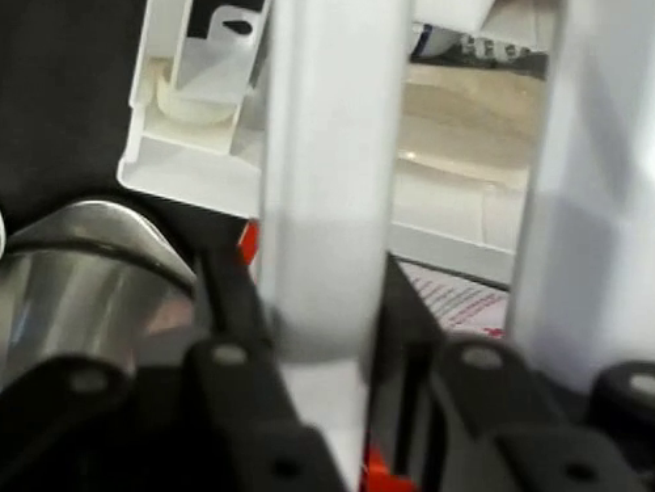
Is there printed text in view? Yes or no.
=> Yes
Measure the point at (194,179) to the point at (75,303), straight line.
=> 0.101 meters
what is distance of the point at (328,389) to the camera
=> 0.150 meters
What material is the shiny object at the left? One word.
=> Metal
I'd like the distance from the camera to the point at (194,179).
=> 0.398 meters
camera distance: the point at (645,274) less than the point at (75,303)?
=> Yes
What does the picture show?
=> A close-up from a gripper with black jaws around a white bar-like object, with a white plastic item, a shiny metal object and some red bits on a dark surface behind.
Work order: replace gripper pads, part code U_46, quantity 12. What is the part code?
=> U_46
